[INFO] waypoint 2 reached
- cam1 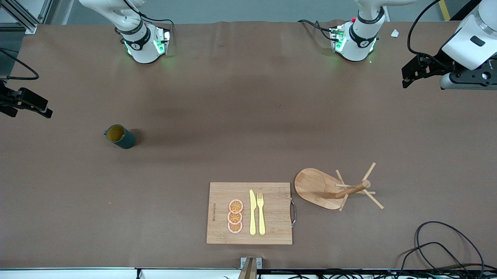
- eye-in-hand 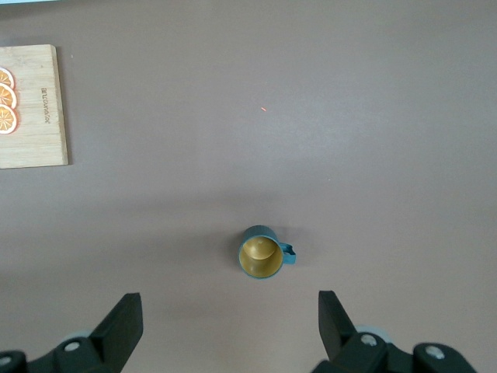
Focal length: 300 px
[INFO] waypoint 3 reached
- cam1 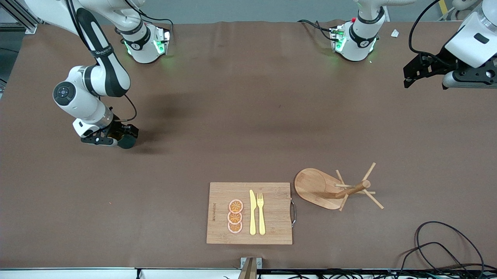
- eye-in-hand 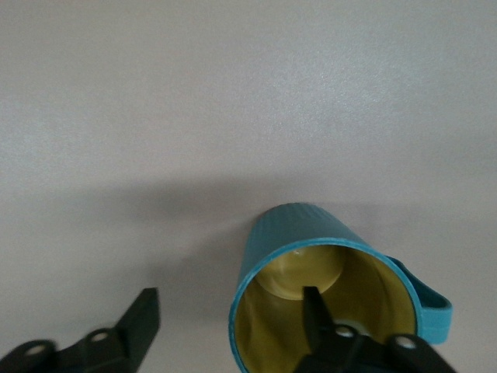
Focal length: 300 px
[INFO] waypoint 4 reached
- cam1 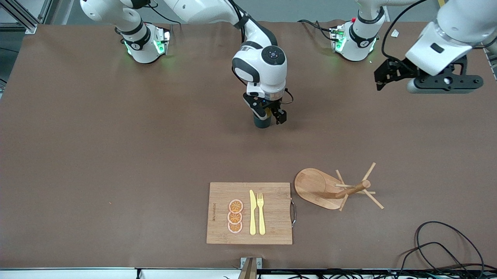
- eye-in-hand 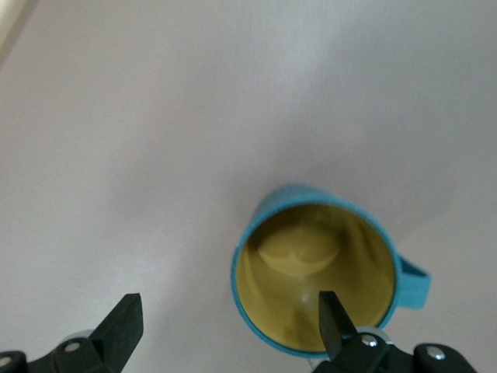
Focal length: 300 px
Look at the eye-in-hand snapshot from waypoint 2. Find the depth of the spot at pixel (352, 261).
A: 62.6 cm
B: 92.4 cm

A

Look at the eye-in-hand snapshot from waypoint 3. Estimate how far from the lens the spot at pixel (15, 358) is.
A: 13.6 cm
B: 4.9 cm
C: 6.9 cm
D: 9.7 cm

D

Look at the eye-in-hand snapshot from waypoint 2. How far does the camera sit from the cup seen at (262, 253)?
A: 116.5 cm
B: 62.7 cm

B

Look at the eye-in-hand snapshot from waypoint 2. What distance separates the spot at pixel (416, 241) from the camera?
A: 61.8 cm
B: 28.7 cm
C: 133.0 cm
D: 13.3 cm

A

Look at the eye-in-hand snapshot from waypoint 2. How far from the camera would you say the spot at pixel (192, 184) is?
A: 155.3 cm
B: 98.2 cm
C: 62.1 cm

C

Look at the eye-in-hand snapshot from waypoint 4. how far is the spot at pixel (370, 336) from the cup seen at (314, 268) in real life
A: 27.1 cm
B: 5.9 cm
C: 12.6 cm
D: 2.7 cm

C

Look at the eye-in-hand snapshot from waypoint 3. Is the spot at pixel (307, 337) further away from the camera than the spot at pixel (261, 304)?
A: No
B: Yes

A

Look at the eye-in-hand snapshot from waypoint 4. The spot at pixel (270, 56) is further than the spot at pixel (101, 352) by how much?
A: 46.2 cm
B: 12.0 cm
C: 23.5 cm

B

